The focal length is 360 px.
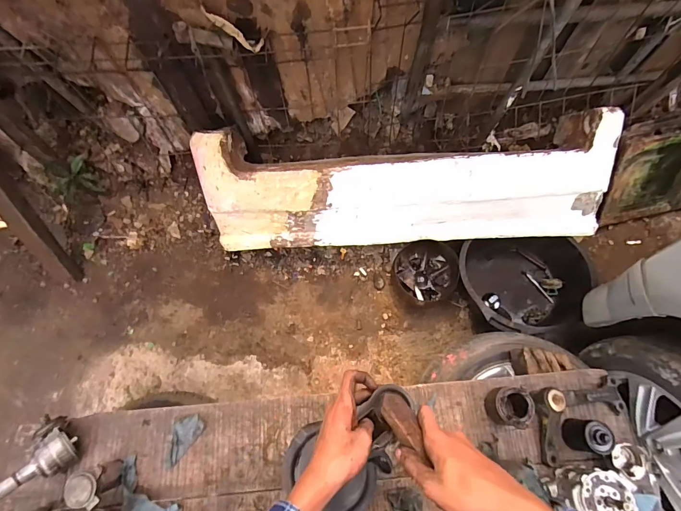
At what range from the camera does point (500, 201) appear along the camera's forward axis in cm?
125.0

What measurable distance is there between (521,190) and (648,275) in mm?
434

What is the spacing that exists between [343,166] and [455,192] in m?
0.390

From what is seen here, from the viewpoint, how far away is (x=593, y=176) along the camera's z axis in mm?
1192

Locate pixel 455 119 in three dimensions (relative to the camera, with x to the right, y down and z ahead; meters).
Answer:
(0.458, -0.540, 1.444)

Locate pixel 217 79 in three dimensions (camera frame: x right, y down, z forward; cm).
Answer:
(-34.0, -48.6, 100.2)

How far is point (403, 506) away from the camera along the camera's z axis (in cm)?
71.0

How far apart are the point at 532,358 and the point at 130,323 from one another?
1.331m

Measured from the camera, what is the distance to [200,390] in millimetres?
1248

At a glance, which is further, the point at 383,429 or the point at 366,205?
the point at 366,205

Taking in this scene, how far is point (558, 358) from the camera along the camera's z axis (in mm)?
932

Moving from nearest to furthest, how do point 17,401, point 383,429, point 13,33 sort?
point 383,429 → point 13,33 → point 17,401

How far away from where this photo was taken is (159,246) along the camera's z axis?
143.0 centimetres

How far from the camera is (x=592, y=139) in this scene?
3.739 feet

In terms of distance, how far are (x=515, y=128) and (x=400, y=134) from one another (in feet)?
1.383

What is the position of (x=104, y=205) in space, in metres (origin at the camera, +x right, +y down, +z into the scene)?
(-0.926, -0.195, 1.425)

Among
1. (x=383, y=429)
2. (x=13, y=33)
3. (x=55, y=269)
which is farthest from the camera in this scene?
(x=55, y=269)

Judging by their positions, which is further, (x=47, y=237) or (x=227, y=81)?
(x=47, y=237)

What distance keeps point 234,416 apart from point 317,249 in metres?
0.791

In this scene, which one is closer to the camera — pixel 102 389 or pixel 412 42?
pixel 412 42

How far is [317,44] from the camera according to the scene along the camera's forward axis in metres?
0.992

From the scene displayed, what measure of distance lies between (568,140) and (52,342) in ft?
6.321

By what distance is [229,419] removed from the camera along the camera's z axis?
77.0cm
